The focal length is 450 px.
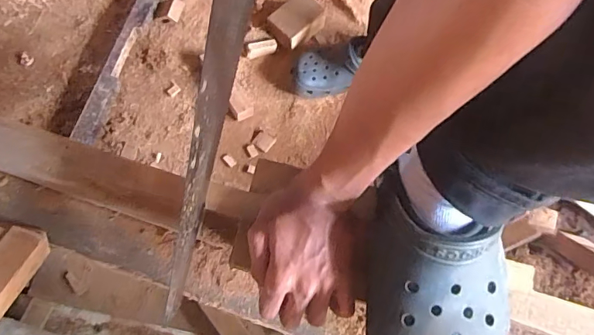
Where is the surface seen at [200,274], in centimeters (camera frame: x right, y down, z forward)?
(-12.4, 13.4, 56.6)

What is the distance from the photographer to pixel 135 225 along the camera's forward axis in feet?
1.937

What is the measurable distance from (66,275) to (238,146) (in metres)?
0.427

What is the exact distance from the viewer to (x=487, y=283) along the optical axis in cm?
39.9

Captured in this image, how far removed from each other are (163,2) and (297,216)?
2.808ft

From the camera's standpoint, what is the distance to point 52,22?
1.052m

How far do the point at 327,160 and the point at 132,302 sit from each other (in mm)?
690

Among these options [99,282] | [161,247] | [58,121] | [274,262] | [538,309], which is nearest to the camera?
[274,262]

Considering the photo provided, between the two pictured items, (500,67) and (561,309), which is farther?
(561,309)

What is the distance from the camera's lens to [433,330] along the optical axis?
0.380 meters

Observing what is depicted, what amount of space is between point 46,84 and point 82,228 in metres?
0.579

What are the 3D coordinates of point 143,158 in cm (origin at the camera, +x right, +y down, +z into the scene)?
(-32.8, -1.9, 92.8)

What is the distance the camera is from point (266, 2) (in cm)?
107.5

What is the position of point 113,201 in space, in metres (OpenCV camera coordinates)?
(-0.212, 0.039, 0.500)

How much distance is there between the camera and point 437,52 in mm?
198

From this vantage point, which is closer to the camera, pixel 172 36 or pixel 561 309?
pixel 561 309

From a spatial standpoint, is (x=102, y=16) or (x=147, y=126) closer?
(x=147, y=126)

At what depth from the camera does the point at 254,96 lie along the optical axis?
1.013 m

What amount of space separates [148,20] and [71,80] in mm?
231

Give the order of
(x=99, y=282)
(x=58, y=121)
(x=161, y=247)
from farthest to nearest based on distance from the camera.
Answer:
(x=58, y=121) > (x=99, y=282) > (x=161, y=247)

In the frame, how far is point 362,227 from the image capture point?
45.0 cm

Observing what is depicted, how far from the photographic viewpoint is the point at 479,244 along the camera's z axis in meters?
0.362

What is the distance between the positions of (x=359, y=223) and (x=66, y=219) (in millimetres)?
394
